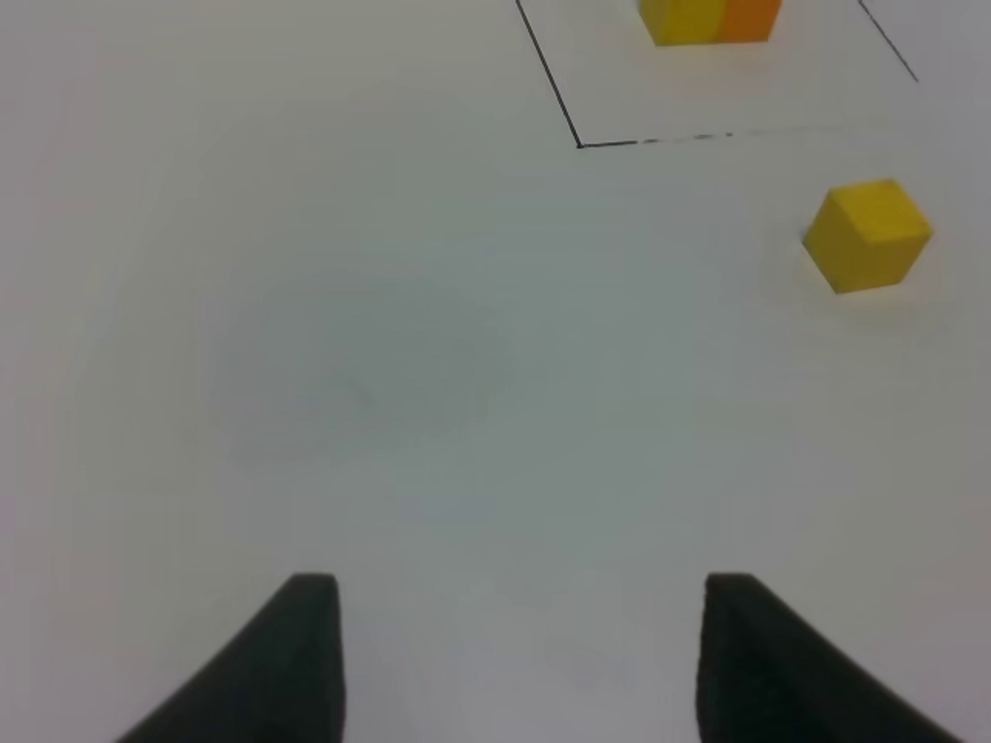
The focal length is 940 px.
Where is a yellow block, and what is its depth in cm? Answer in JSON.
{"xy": [675, 22], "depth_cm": 59.4}
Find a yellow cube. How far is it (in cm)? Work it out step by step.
Position in the image: (869, 232)
Opposite edges: (836, 189), (898, 283)
Apparent size = sqrt((898 - 836)^2 + (283 - 189)^2) = 113 px
True size ≈ 5.8 cm
Depth = focal length * true size / apparent size = 940 * 5.8 / 113 = 48.2 cm
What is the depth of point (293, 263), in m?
0.476
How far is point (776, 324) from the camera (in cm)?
46.7
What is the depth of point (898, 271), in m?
0.480
